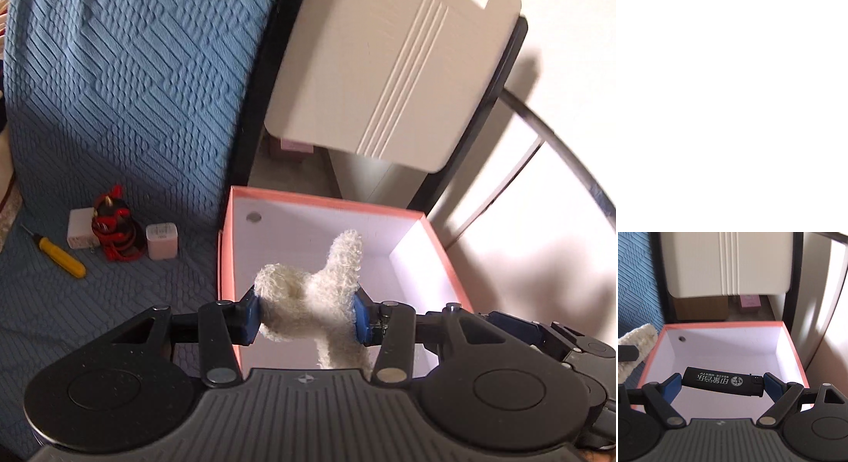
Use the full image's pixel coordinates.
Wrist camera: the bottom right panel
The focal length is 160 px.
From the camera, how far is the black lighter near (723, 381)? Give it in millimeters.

117 millimeters.

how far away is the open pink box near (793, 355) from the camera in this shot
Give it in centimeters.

30 centimeters.

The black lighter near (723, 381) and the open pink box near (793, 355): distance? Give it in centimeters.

23 centimeters.

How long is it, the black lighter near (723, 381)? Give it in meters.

0.06 meters.

